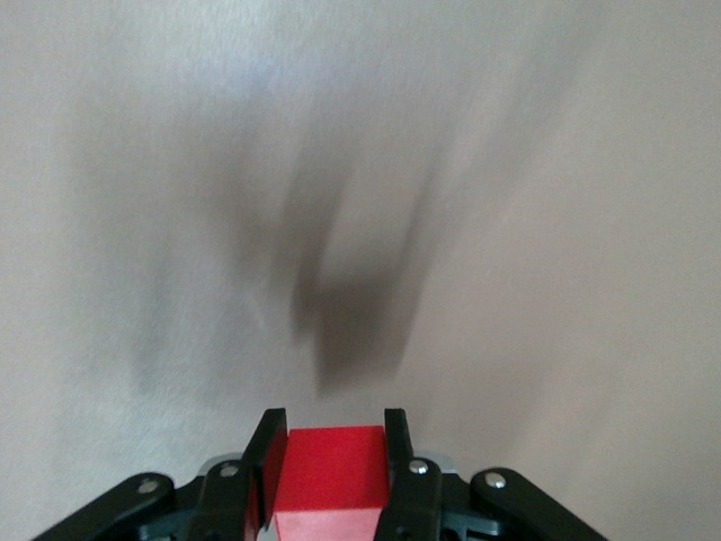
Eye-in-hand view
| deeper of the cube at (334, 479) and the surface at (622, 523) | The surface at (622, 523) |
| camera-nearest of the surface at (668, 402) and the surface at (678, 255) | The surface at (678, 255) |
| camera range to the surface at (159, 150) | 15 centimetres |
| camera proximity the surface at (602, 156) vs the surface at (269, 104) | The surface at (269, 104) |
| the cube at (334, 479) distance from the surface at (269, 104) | 13 centimetres |
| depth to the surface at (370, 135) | 16 centimetres |
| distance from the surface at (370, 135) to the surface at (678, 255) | 16 centimetres |
